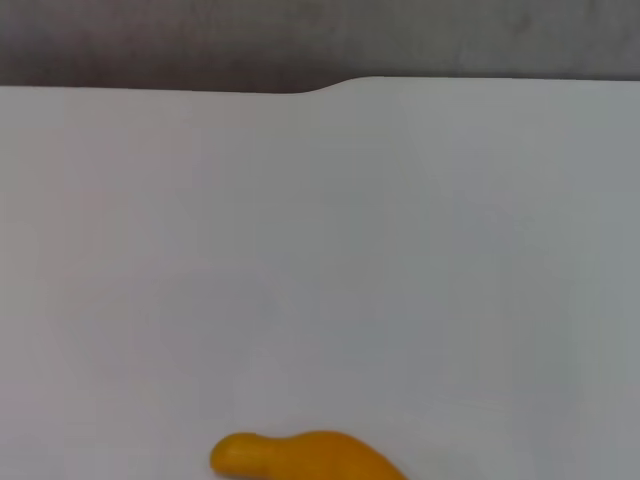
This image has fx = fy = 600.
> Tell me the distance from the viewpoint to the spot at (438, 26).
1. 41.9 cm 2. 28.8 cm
1.
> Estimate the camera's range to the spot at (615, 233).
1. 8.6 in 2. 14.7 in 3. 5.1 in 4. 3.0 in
2.
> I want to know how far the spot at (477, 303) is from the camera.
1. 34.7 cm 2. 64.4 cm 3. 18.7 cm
1.
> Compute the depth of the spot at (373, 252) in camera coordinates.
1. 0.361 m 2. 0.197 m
1.
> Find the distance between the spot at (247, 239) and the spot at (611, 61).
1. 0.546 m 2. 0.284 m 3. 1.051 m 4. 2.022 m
2.
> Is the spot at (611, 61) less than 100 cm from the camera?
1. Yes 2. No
1.
